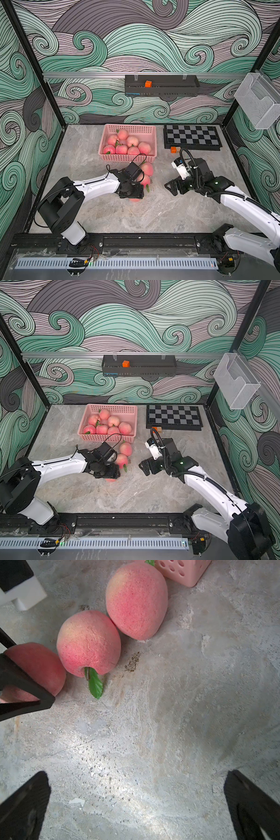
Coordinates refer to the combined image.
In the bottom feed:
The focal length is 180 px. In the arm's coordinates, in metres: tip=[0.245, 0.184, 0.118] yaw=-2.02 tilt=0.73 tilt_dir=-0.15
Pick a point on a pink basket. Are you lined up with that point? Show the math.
Pink basket: pixel (183, 576)
Where the gripper would land, going straight down: (160, 749)
Offset right in the picture ≈ 0.037 m
Offset up in the picture ≈ 0.194 m
Picture right, in the arm's axes = (cos(yaw), sin(yaw)) = (cos(-2.02), sin(-2.02)) = (-0.434, -0.901)
Picture up, in the arm's axes = (-sin(yaw), cos(yaw)) = (0.901, -0.434)
Move = offset right × picture right + offset up × picture up = 0.037 × (-0.434, -0.901) + 0.194 × (0.901, -0.434) = (0.159, -0.118) m
Target = tip + move = (0.245, 0.184) + (0.159, -0.118) = (0.404, 0.066) m
Length of the move = √(0.159² + (-0.118)²) = 0.198 m
Lined up (within 0.02 m)? 0.198 ≥ 0.02, so no
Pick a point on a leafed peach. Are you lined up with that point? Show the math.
Leafed peach: pixel (89, 642)
Where the gripper would land, going straight down: (160, 749)
Offset right in the picture ≈ -0.064 m
Offset up in the picture ≈ 0.106 m
Picture right, in the arm's axes = (cos(yaw), sin(yaw)) = (cos(-2.02), sin(-2.02)) = (-0.434, -0.901)
Picture up, in the arm's axes = (-sin(yaw), cos(yaw)) = (0.901, -0.434)
Move = offset right × picture right + offset up × picture up = -0.064 × (-0.434, -0.901) + 0.106 × (0.901, -0.434) = (0.123, 0.012) m
Target = tip + move = (0.245, 0.184) + (0.123, 0.012) = (0.368, 0.196) m
Length of the move = √(0.123² + 0.012²) = 0.124 m
Lined up (within 0.02 m)? 0.124 ≥ 0.02, so no
